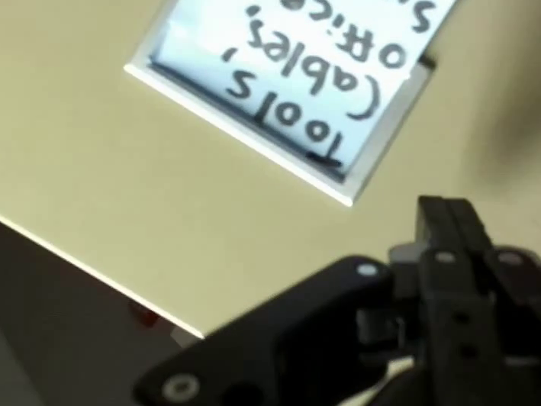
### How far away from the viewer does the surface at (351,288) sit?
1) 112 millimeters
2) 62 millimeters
1

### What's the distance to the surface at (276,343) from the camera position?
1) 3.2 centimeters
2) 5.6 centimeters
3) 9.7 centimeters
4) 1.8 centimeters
3

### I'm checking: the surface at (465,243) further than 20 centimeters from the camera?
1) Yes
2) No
2

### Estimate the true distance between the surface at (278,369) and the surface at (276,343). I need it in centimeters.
0.5 centimeters.

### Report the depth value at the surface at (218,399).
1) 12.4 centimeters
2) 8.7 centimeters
2

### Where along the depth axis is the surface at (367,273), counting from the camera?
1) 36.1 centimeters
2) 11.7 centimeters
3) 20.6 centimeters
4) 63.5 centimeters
2

